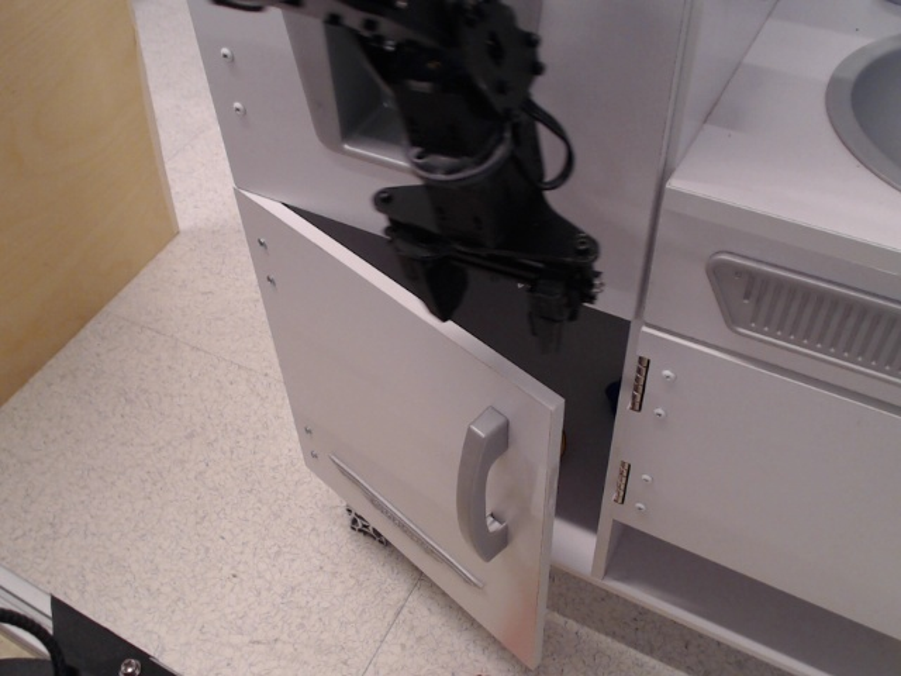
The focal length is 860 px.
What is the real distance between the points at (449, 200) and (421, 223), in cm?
3.1
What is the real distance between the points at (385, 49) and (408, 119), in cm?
2.4
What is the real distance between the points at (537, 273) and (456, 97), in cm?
9.4
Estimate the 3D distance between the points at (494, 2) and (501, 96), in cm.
3.2
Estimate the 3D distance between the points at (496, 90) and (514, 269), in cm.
9.1
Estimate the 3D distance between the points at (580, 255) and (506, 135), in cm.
5.4
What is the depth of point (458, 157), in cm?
30.5
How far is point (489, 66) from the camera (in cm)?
27.3
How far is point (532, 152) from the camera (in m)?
0.342
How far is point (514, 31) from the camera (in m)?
0.283
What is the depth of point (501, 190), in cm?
32.7
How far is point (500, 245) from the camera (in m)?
0.340
